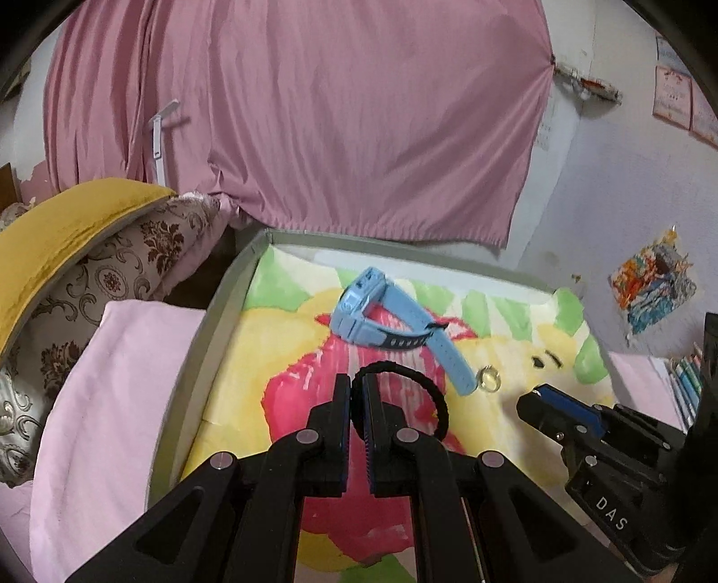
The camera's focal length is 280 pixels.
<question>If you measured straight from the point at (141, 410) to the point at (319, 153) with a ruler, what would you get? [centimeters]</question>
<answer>102.8 centimeters</answer>
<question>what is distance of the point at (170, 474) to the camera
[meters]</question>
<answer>0.083 meters</answer>
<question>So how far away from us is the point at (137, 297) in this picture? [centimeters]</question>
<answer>42.0 centimeters</answer>
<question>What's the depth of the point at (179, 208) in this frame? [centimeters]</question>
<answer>59.8 centimeters</answer>
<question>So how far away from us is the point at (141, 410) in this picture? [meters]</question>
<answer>0.123 meters</answer>
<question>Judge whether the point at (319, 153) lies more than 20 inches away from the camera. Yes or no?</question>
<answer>Yes</answer>
